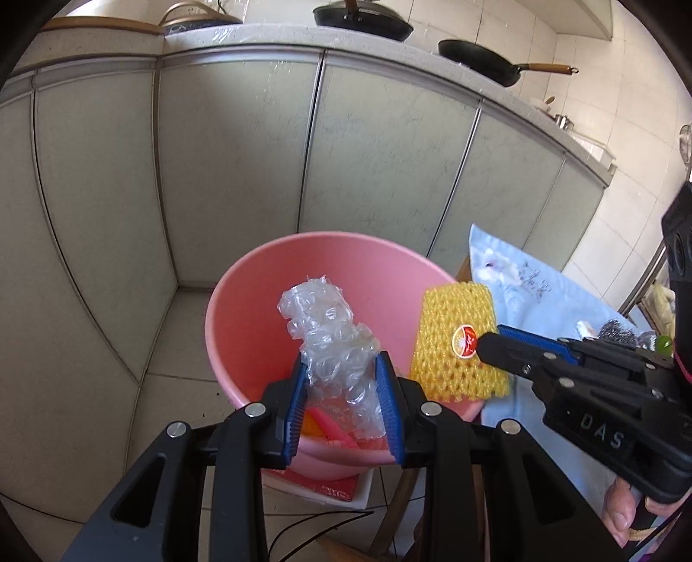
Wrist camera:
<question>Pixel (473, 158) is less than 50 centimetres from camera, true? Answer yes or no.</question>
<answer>No.</answer>
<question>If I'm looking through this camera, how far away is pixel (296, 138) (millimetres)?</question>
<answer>525 millimetres.</answer>
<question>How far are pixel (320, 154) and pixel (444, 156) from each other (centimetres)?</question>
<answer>31.5 centimetres.</answer>
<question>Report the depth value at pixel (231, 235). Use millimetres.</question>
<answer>673 millimetres.</answer>
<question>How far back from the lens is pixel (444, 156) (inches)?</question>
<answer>23.1 inches.</answer>
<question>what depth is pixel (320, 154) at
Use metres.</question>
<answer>0.560 metres.</answer>
